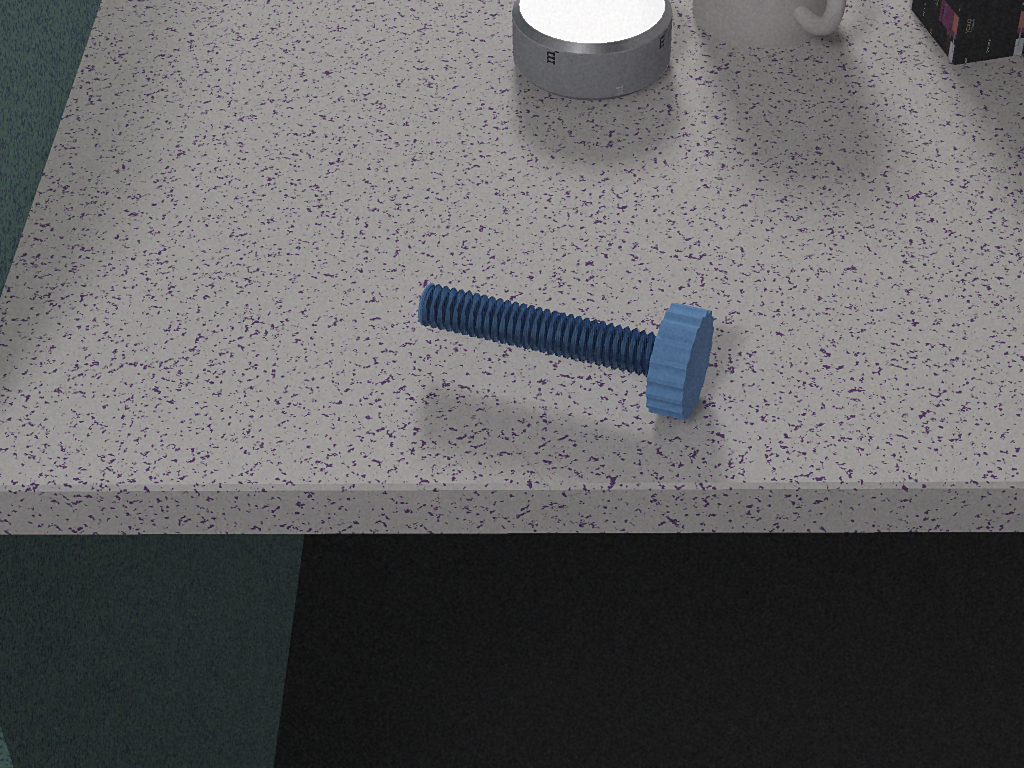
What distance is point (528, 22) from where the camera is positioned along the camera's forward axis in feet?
3.248

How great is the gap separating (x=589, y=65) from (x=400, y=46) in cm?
12.1

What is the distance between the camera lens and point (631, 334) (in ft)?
2.637

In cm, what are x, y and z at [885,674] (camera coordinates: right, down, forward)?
(35.3, 27.5, 178.8)

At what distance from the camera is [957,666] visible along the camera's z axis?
5.883 ft

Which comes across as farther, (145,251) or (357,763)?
(357,763)

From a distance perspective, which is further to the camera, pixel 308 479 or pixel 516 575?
pixel 516 575

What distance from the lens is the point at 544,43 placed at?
98.0 centimetres

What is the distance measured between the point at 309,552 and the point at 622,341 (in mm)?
1160

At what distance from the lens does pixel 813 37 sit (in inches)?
40.86

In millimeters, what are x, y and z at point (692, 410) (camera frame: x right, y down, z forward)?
(78, 11, 813)

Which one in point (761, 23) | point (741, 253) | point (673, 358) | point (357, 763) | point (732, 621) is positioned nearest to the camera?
point (673, 358)

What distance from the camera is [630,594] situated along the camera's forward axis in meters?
1.869

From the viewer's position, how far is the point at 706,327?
0.801 m

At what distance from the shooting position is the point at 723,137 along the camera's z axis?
3.181 feet

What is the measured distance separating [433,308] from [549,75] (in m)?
0.214

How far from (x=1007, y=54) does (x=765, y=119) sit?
0.479ft
